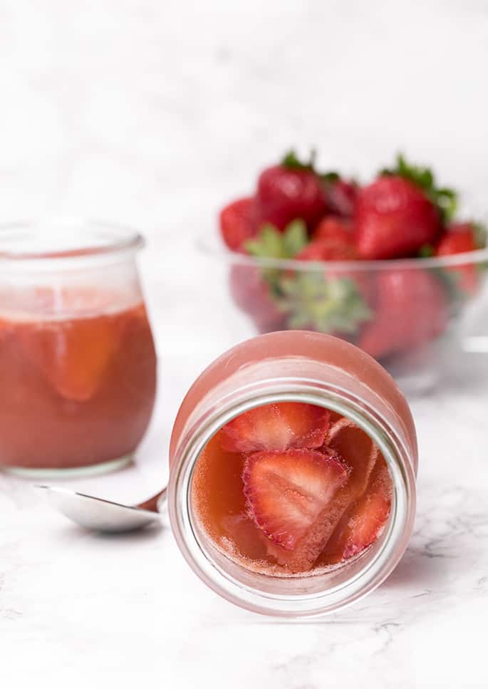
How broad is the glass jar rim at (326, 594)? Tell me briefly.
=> About 0.067 m, judging by the image.
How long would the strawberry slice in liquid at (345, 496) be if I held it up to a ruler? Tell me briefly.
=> Around 0.044 m, longest side.
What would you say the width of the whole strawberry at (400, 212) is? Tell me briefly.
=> Around 0.035 m, I'd say.
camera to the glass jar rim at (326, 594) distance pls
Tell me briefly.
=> Looks like 0.442 m.
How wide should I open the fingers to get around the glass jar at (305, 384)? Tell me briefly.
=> 0.080 m wide.
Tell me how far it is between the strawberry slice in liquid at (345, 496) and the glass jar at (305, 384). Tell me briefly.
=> Straight line: 0.038 m.
